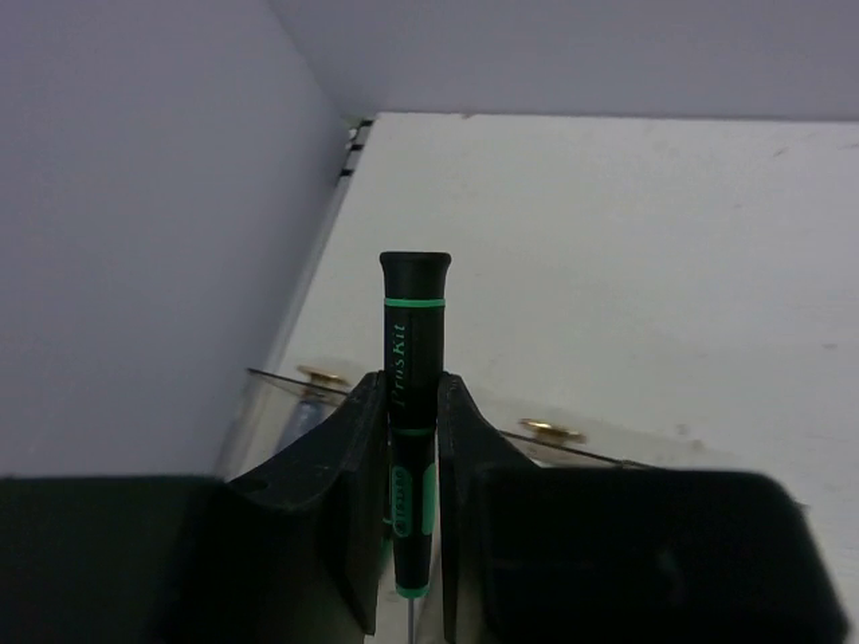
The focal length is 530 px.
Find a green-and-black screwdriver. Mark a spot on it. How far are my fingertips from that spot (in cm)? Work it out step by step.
Where the fingertips would meet: at (412, 387), depth ≈ 14.9 cm
Green-and-black screwdriver: at (414, 315), depth ≈ 12.9 cm
Forward = object depth - fingertip depth = 12.9 - 14.9 = -2.0 cm
Right of the fingertips ≈ 0.1 cm
Down from the fingertips ≈ -2.0 cm
Straight-line distance = √(forward² + right² + down²) = √((-2.0)² + 0.1² + (-2.0)²) = 2.8 cm
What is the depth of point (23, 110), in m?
0.264
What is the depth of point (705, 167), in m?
0.361
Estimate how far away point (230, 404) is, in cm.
41.6
